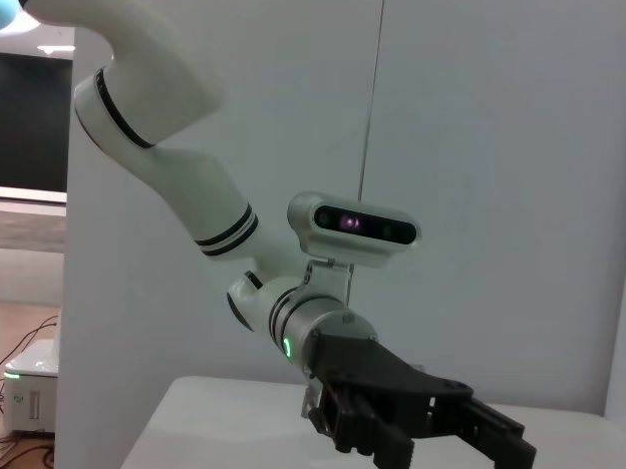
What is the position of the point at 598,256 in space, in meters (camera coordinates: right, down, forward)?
(0.374, 0.028, 0.800)

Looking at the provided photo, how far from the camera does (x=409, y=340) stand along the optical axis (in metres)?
0.810

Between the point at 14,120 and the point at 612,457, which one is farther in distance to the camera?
the point at 14,120

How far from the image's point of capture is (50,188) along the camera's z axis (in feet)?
16.335

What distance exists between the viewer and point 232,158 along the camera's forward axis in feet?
2.501

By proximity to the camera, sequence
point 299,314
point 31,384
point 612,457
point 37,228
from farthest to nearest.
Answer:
point 37,228
point 31,384
point 612,457
point 299,314

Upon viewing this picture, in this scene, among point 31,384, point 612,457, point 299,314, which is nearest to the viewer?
point 299,314

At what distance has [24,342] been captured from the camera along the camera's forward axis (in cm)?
264.7

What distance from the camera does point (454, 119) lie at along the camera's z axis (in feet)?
2.504

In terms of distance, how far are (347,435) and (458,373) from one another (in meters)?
0.538

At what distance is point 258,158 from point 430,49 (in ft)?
0.822

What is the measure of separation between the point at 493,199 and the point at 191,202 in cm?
44.2

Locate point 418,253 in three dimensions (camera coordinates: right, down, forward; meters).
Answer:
(0.138, 0.024, 0.791)

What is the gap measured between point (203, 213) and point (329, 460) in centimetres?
28.4

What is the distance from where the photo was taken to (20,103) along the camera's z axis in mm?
4841

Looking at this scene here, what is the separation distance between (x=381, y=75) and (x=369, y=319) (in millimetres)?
313

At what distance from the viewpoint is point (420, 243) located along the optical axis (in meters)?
0.789

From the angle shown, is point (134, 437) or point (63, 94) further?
point (63, 94)

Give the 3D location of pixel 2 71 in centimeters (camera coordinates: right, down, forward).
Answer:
(-241.3, -126.8, 479.1)

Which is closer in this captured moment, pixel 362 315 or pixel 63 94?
pixel 362 315

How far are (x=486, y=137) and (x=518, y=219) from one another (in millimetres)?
115

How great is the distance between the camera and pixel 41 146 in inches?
192.97

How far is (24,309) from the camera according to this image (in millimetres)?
3096
